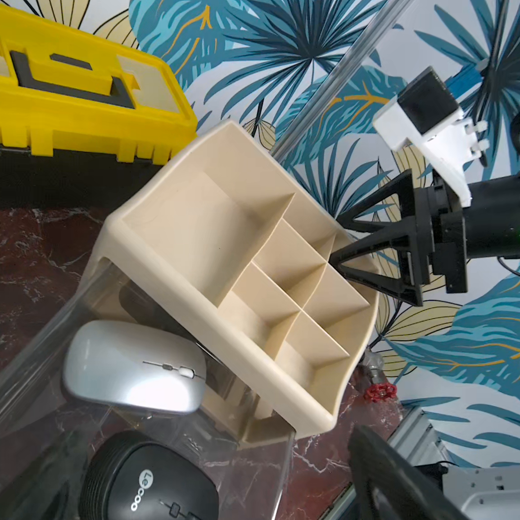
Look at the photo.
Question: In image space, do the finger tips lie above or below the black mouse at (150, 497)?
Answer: above

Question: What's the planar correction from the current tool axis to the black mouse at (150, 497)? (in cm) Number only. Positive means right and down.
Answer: -4.1, 11.5

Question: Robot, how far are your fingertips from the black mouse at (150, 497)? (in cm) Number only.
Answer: 13.0

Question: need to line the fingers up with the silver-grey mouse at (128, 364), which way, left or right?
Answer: left

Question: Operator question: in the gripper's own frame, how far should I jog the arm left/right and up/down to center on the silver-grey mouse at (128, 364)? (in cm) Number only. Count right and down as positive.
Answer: -6.4, 7.0

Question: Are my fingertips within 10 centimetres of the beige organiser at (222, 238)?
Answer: no

